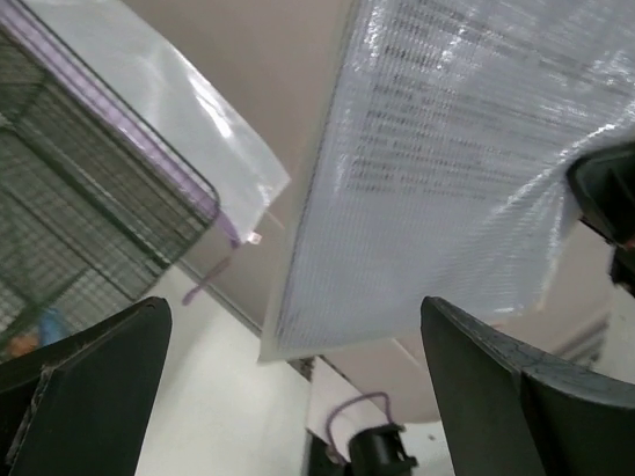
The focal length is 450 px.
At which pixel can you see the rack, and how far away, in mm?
(42, 202), 596 mm

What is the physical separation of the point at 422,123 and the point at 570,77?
0.326 ft

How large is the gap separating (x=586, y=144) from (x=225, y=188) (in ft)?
1.16

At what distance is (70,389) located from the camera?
8.6 centimetres

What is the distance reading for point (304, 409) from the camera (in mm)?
723

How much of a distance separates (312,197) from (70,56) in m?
0.34

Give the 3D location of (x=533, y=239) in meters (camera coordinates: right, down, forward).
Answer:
(0.130, 0.001, 0.273)

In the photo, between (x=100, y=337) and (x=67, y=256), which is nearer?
(x=100, y=337)

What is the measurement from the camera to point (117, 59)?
1.532 feet

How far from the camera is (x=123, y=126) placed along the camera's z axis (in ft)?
1.35

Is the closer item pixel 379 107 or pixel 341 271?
pixel 379 107

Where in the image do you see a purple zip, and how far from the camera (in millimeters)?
[118,116], 410 millimeters

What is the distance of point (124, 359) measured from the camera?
0.363 ft

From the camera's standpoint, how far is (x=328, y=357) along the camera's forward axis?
2.867ft

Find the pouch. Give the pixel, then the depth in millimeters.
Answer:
(469,144), 215 millimeters

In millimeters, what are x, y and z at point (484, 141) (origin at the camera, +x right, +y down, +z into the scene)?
(80, -46, 220)

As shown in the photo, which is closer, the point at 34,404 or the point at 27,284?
the point at 34,404

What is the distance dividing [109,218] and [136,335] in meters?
0.62

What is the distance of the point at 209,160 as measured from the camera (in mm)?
508

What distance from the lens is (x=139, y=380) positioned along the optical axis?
121 mm
